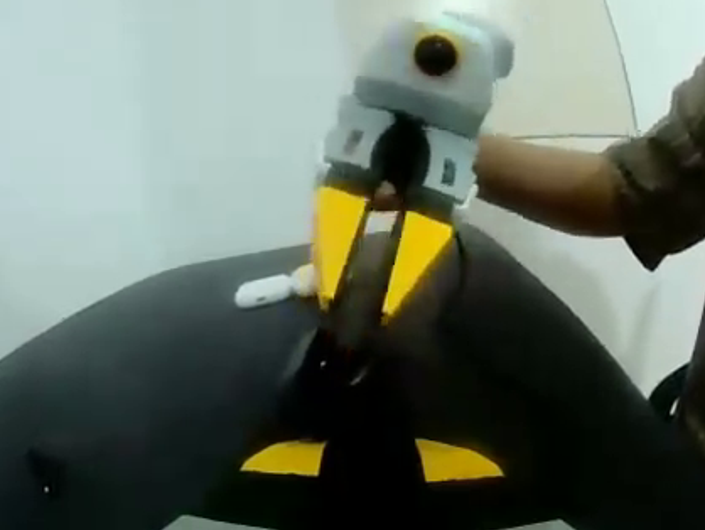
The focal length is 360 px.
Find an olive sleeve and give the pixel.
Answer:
(672, 178)

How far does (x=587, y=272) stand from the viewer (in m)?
0.627

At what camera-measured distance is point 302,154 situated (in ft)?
2.193

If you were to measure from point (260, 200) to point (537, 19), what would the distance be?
687mm

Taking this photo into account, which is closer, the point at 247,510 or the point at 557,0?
the point at 247,510

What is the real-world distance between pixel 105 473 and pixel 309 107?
66.0 cm

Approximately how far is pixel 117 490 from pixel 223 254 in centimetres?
66.9

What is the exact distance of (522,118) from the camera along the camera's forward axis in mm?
595

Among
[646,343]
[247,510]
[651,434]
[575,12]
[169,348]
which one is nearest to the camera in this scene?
[247,510]

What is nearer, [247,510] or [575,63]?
[247,510]

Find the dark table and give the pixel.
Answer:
(76,417)

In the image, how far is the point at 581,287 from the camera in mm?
637

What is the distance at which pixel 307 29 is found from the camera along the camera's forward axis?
1.958ft

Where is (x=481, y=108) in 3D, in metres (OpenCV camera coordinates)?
(0.071, -0.089, 0.179)

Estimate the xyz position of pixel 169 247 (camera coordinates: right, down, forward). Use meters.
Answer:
(-0.428, -0.044, 0.759)

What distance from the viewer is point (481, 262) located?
0.364m

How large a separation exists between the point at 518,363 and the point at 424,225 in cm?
9.3

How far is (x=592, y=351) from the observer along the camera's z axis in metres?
0.158

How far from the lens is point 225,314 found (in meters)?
0.337
